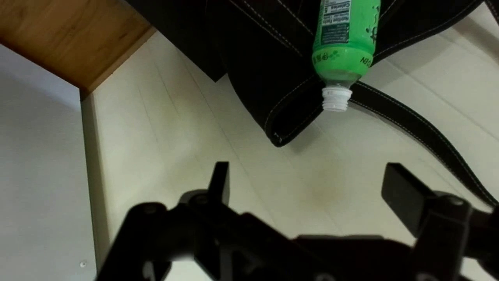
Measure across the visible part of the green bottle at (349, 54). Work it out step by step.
Physical size ≈ 6.4 cm
Edges: (312, 50), (373, 57)
Size in pixels = √((373 − 312)² + (57 − 50)²) = 61 px
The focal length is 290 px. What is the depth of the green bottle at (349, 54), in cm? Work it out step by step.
Depth = focal length × physical size / size in pixels = 290 × 6.4 / 61 = 30.4 cm
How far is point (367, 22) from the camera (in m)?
0.292
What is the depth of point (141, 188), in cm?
69.8
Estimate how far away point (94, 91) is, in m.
1.008
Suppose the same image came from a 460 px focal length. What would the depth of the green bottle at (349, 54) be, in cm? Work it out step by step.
Depth = focal length × physical size / size in pixels = 460 × 6.4 / 61 = 48.3 cm
